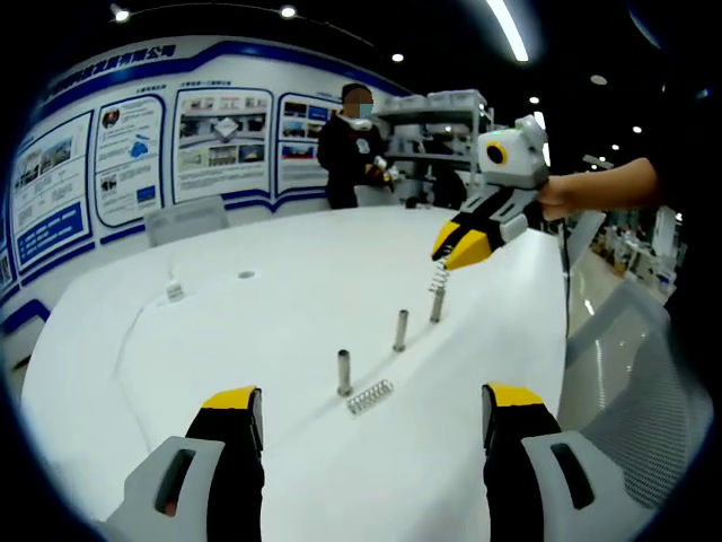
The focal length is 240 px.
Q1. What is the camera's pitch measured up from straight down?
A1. 67°

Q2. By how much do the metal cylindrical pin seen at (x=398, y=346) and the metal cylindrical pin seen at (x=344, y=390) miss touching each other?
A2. 9 centimetres

